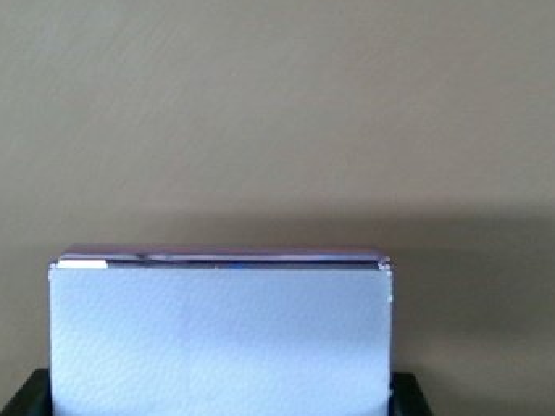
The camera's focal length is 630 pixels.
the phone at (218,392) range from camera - 5.3 in
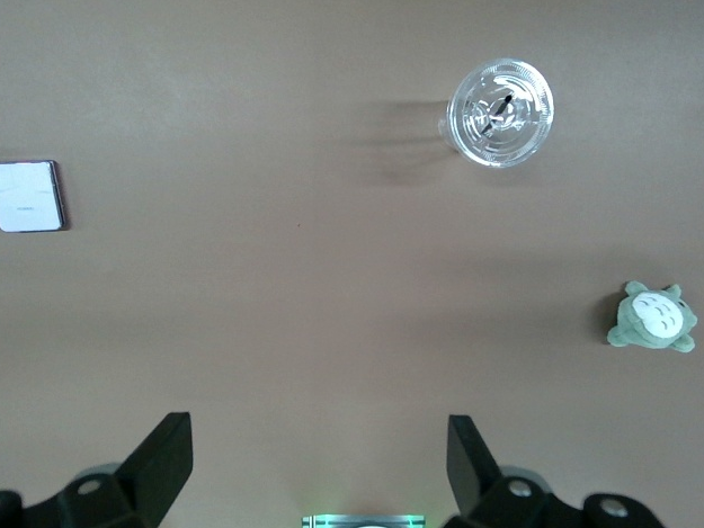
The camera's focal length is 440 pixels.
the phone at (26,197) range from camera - 21.2 in
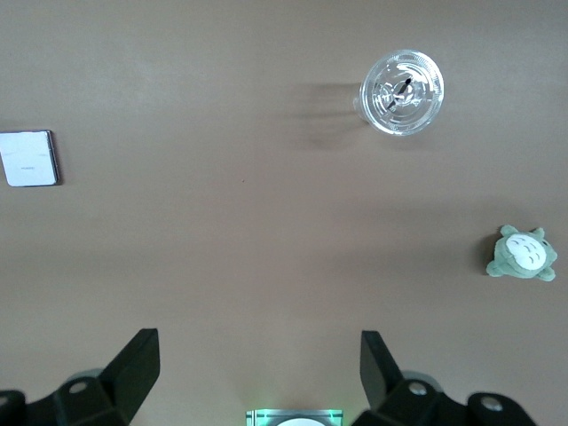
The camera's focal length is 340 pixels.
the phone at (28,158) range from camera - 21.1 in
